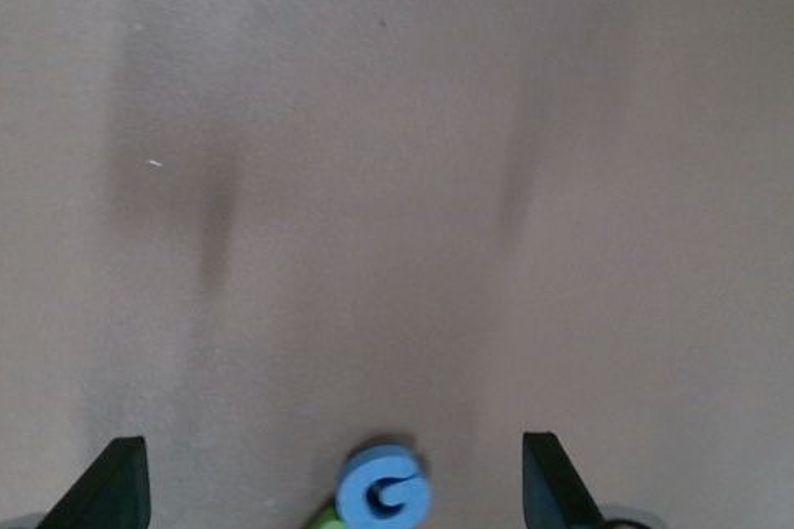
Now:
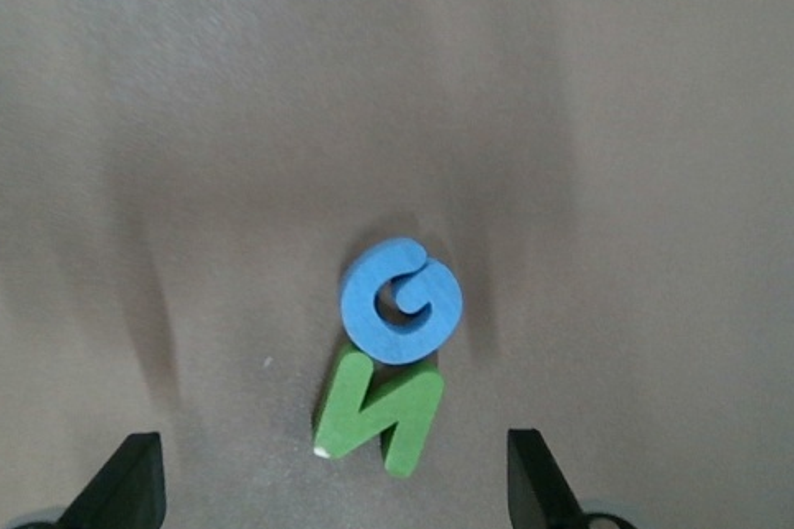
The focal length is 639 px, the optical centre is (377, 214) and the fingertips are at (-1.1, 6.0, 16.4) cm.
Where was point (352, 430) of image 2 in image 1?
out of view
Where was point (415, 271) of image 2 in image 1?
[403, 478]
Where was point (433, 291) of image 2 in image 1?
[410, 496]
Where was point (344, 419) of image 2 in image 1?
out of view
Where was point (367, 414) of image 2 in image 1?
out of view
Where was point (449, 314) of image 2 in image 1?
[416, 515]
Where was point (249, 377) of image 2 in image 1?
[249, 505]
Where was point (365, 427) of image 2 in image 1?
out of view
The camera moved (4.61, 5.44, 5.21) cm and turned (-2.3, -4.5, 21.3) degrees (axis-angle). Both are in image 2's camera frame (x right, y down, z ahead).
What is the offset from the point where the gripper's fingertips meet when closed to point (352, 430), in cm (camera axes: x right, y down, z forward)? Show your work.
Same point in image 1: out of view, so can't triangulate
Depth by eye ≈ 16.9 cm
Right of the camera = (x − centre x) × depth ÷ focal length = (352 − 377) × 16.9 ÷ 639 = -0.7 cm
Down from the camera = (y − centre y) × depth ÷ focal length = (430 − 214) × 16.9 ÷ 639 = 5.7 cm
Offset = (right, down, depth) − fingertips = (-0.7, 5.7, 16.9) − (-1.1, 6.0, 16.4) = (0.4, -0.3, 0.5) cm
Between the fingers? maybe
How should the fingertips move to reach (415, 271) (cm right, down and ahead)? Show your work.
Same point in image 1: (403, 478)
Lens distortion: small
Corrected for the turn = (403, 478) rotated by (2.3, 4.5, -21.3) degrees = (541, 416)
Shift in y = 416 − 271 = 145 px
Pixels from centre = 416 − 214 = 202 px
Depth = (focal length × move down − pixels from centre × move ahead) ÷ shift = (639 × 5.44 − 202 × 5.21) ÷ 145 = (3476.16 − 1052.42) ÷ 145 = 2423.74 ÷ 145 = 16.7 cm
Right of the camera = (x − centre x) × depth ÷ focal length = (415 − 377) × 16.7 ÷ 639 = 1.0 cm
Down from the camera = (y − centre y) × depth ÷ focal length = (271 − 214) × 16.7 ÷ 639 = 1.5 cm
Offset = (right, down, depth) − fingertips = (1.0, 1.5, 16.7) − (-1.1, 6.0, 16.4) = (2.1, -4.5, 0.3) cm
Between the fingers? no
